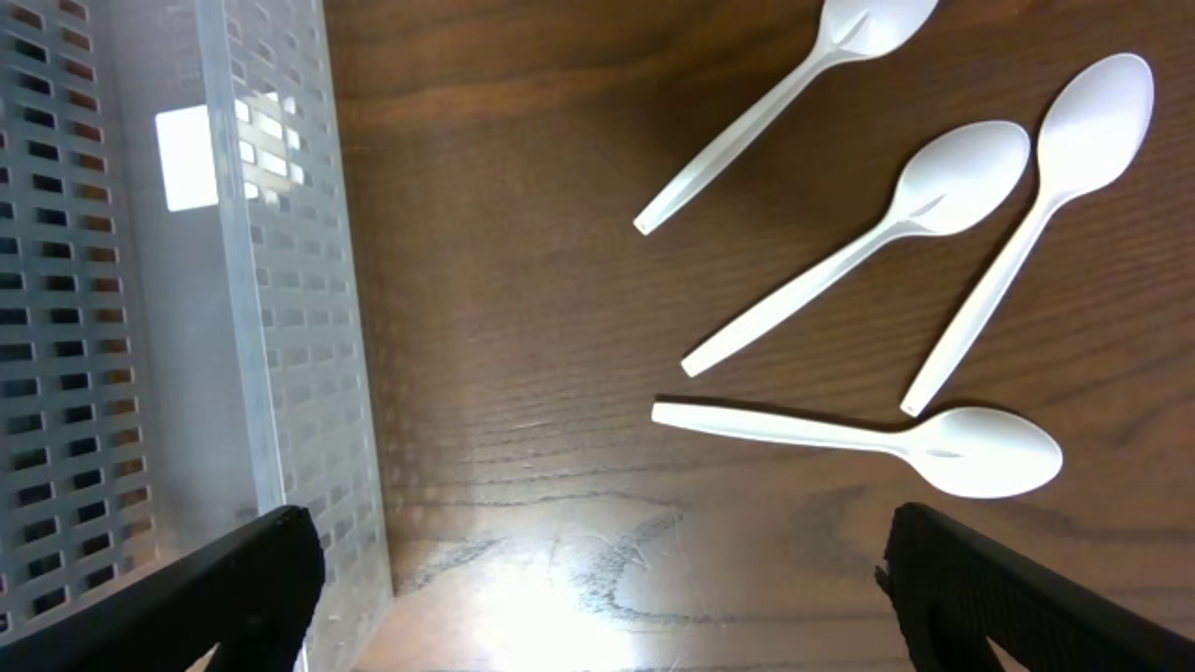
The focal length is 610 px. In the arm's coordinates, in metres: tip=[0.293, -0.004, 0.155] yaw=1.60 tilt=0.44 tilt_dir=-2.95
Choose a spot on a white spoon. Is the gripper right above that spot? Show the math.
White spoon: at (1096, 120)
Going straight down, the gripper lands at: (623, 416)
Gap right in the image ~ 0.188 m
Gap up in the image ~ 0.122 m
Image right, in the arm's axes = (cos(yaw), sin(yaw)) = (cos(1.60), sin(1.60)) = (-0.029, 1.000)
Image up, in the arm's axes = (-sin(yaw), cos(yaw)) = (-1.000, -0.029)
Move = gap right * image right + gap up * image up = 0.188 * (-0.029, 1.000) + 0.122 * (-1.000, -0.029) = (-0.127, 0.184) m
Target = tip + move = (0.293, -0.004) + (-0.127, 0.184) = (0.166, 0.180) m
Distance to move = sqrt((-0.127)**2 + 0.184**2) = 0.224 m
Lined up (within 0.02 m)? 0.224 >= 0.02, so no
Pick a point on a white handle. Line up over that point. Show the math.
White handle: at (973, 316)
Going straight down, the gripper lands at: (623, 416)
Gap right in the image ~ 0.142 m
Gap up in the image ~ 0.044 m
Image right, in the arm's axes = (cos(yaw), sin(yaw)) = (cos(1.60), sin(1.60)) = (-0.029, 1.000)
Image up, in the arm's axes = (-sin(yaw), cos(yaw)) = (-1.000, -0.029)
Move = gap right * image right + gap up * image up = 0.142 * (-0.029, 1.000) + 0.044 * (-1.000, -0.029) = (-0.048, 0.141) m
Target = tip + move = (0.293, -0.004) + (-0.048, 0.141) = (0.245, 0.137) m
Distance to move = sqrt((-0.048)**2 + 0.141**2) = 0.149 m
Lined up before moving (within 0.02 m)? 0.149 >= 0.02, so no
